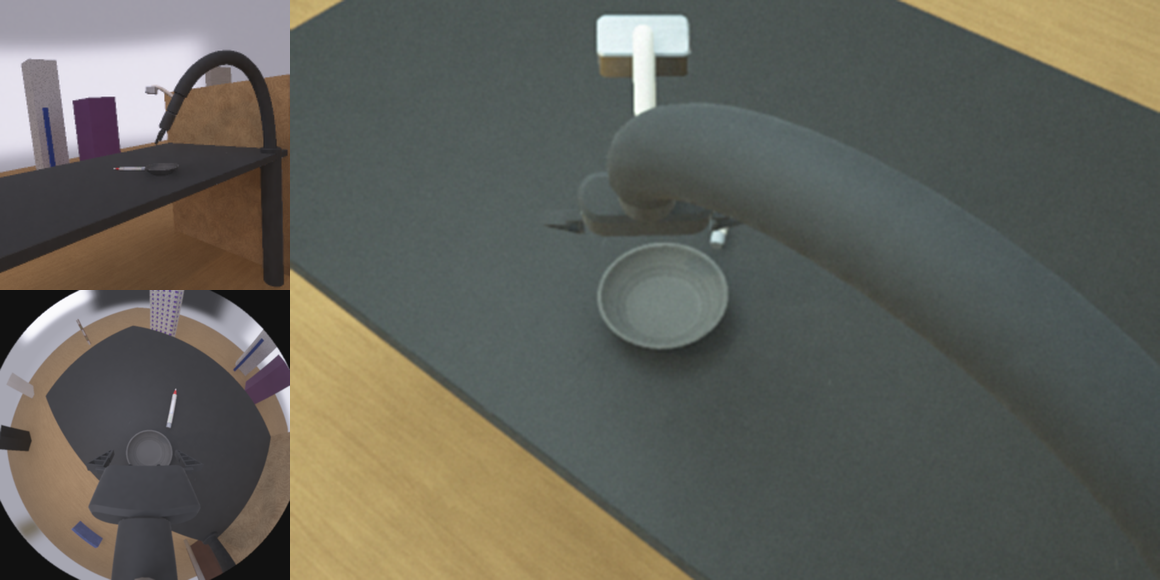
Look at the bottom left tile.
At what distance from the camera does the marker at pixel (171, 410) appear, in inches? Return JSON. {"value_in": 11.3}
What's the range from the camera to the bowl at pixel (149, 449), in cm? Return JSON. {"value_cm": 28.3}
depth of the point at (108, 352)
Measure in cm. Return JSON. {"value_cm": 35.2}
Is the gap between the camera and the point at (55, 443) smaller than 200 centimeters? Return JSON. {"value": true}
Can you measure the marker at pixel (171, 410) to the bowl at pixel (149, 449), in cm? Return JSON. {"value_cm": 13.5}
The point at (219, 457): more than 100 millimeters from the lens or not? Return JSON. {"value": true}
